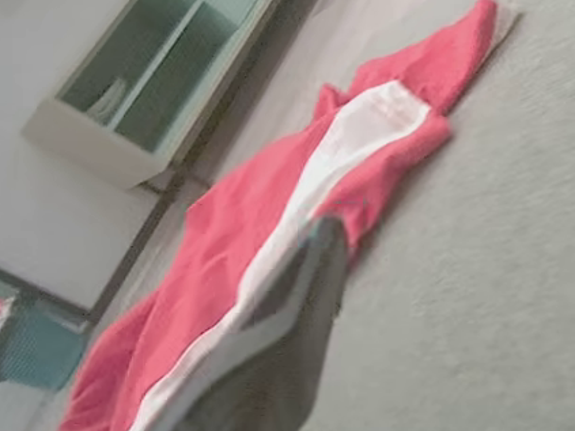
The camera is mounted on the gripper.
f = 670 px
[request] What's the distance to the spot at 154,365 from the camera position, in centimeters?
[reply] 40.3 centimeters
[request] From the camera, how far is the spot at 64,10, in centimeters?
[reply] 239.1 centimeters
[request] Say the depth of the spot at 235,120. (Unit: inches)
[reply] 95.6 inches
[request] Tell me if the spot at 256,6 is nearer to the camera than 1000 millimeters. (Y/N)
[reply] N
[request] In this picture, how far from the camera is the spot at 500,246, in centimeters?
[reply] 22.5 centimeters
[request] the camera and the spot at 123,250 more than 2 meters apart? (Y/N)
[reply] Y
